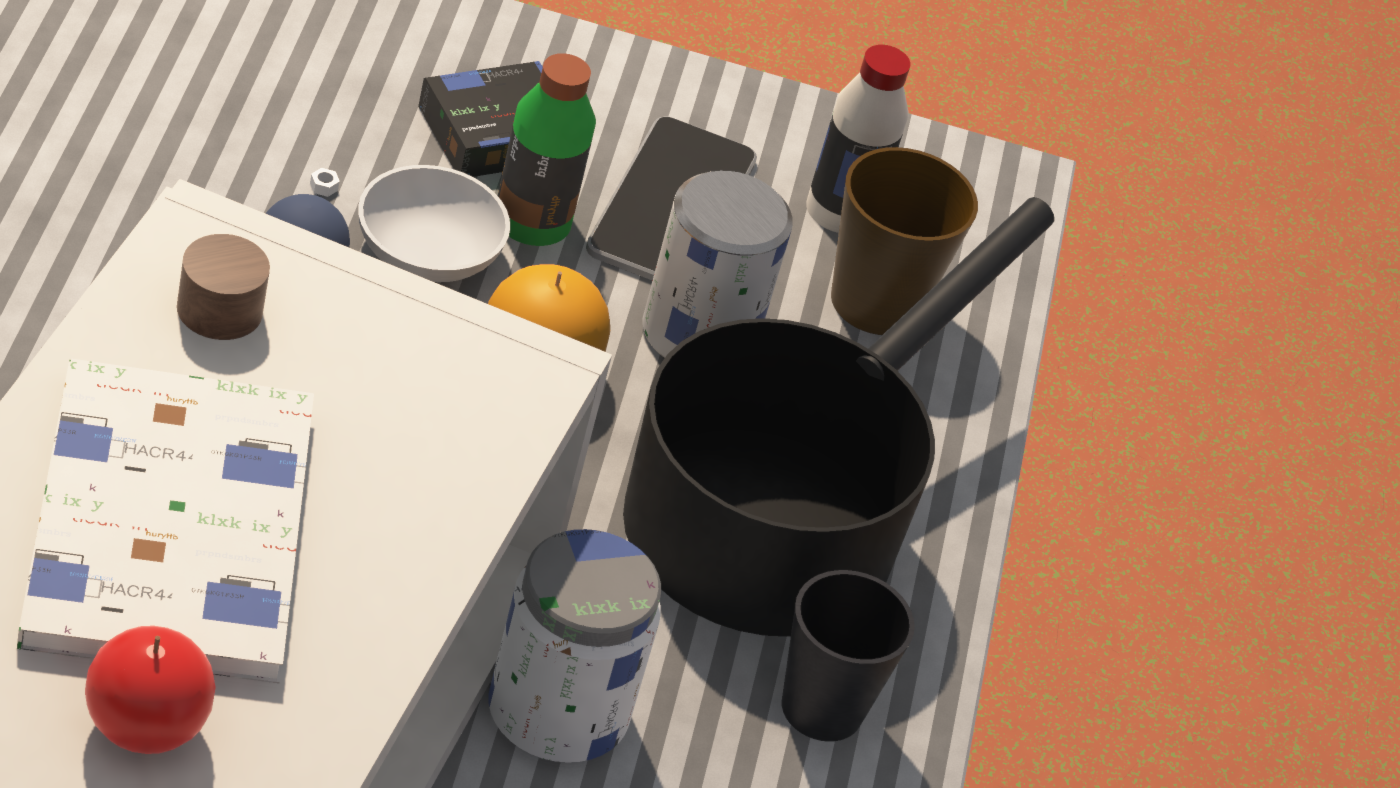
> From the camera's point of view, is point <737, 262> or point <366, 536> farther away?
Point <737, 262>, by depth.
> How far off is the bottle at <548, 153> from the book at <170, 516>?
My estimate is 50 cm.
> Find which of the bowl at <433, 222> and the book at <170, 516> lies farther from the camera.
Looks like the bowl.
> Depth reading at the can at <716, 256>?
Roughly 209 cm from the viewpoint.
> From the can at <716, 256>, how far is the bowl at <433, 222>?
Just about 21 cm.
> Measure the straight-line distance from point <628, 176> to point <1071, 175>.
approx 32 cm
> From the camera, how far is point <794, 339>?
Close to 208 cm.
